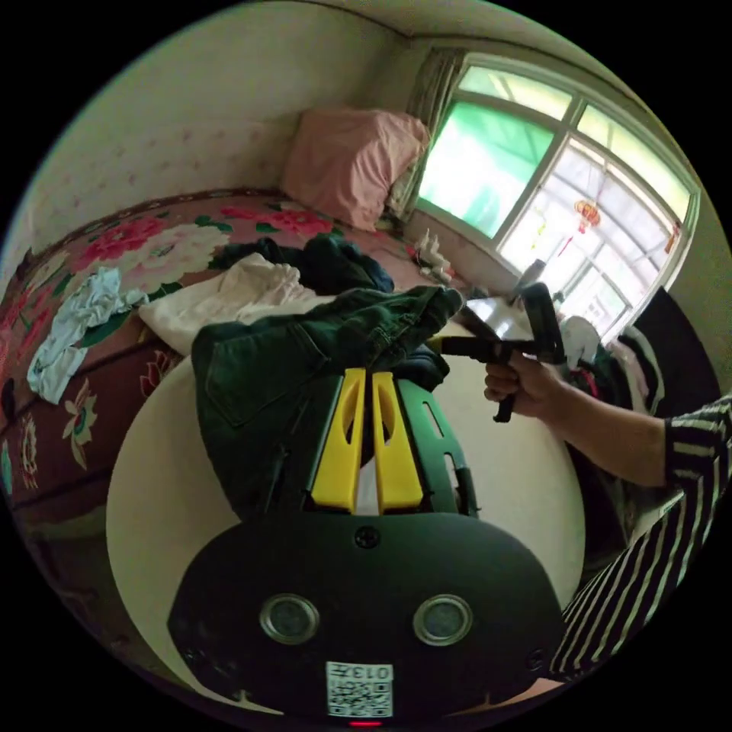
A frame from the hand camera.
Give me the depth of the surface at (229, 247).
around 27.1 in

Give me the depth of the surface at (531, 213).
around 43.6 in

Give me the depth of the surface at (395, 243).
around 57.7 in

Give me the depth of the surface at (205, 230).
around 31.9 in

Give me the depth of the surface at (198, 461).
around 9.7 in

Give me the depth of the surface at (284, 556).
around 1.6 in

